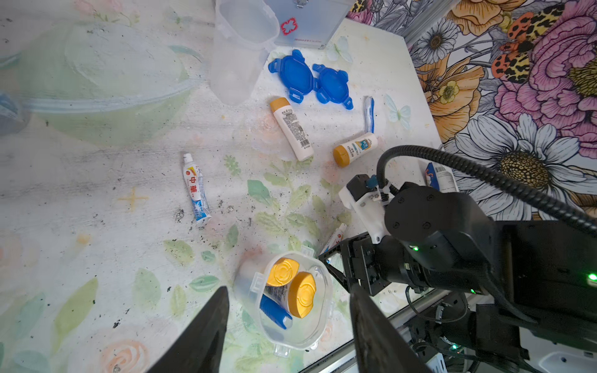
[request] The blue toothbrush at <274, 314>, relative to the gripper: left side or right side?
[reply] Left
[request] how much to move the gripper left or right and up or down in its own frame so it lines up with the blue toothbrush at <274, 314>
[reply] 1.9 cm left; 13.7 cm down
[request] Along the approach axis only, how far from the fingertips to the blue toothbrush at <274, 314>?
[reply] 8.0 cm
